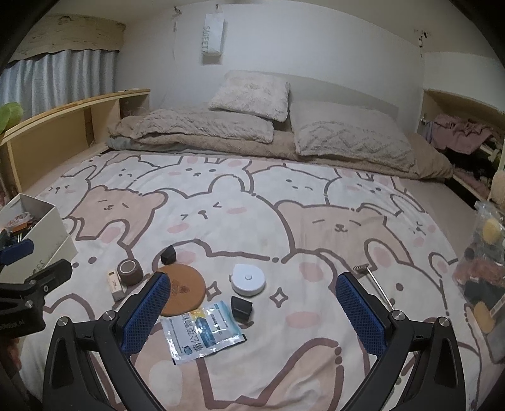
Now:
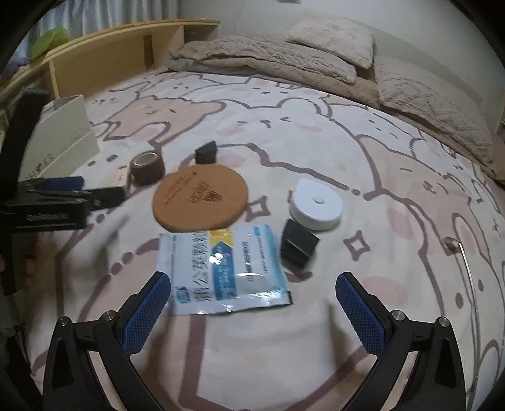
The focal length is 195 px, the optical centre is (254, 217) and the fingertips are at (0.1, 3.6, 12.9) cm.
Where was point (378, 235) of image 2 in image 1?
[293, 286]
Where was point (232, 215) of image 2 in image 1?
[199, 299]
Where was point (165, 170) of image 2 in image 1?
[143, 272]
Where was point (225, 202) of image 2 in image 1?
[193, 292]
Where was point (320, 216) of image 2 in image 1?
[250, 288]
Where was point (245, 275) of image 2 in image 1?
[217, 332]
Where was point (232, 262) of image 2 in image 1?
[208, 326]
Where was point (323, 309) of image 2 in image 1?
[266, 338]
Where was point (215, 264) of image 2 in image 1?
[199, 329]
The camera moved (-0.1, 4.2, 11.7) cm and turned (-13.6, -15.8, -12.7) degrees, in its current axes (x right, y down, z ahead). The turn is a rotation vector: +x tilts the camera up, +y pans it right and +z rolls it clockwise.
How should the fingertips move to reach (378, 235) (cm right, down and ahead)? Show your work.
In image 1: (293, 286)
Lens distortion: too large to triangulate
Depth by eye ≈ 16.7 cm
Right of the camera ≈ 12.4 cm
Down from the camera ≈ 1.8 cm
Offset = (right, down, depth) - fingertips = (12.4, 1.8, 16.7) - (0.1, 3.6, 12.9) = (12.3, -1.8, 3.8) cm
If I closed now, would that point be between the fingertips? no
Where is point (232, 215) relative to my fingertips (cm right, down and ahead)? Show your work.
In image 1: (199, 299)
Lens distortion: too large to triangulate
Depth by eye ≈ 16.7 cm
Right of the camera = (x - centre x) × depth / focal length = (232 - 254) × 16.7 / 195 = -1.9 cm
Down from the camera = (y - centre y) × depth / focal length = (215 - 217) × 16.7 / 195 = -0.2 cm
Offset = (right, down, depth) - fingertips = (-1.9, -0.2, 16.7) - (0.1, 3.6, 12.9) = (-2.0, -3.8, 3.8) cm
If I closed now, would that point be between the fingertips? no
